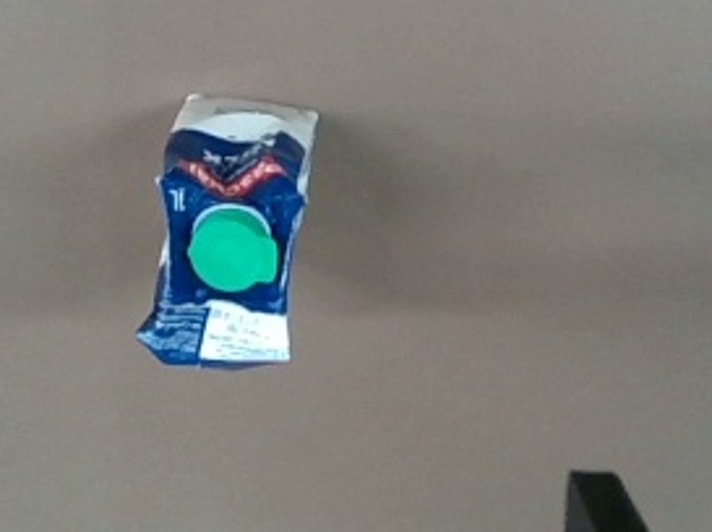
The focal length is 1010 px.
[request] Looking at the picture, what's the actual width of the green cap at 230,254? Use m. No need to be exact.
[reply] Approximately 0.03 metres.
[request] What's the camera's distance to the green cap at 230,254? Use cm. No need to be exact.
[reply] Close to 40 centimetres.
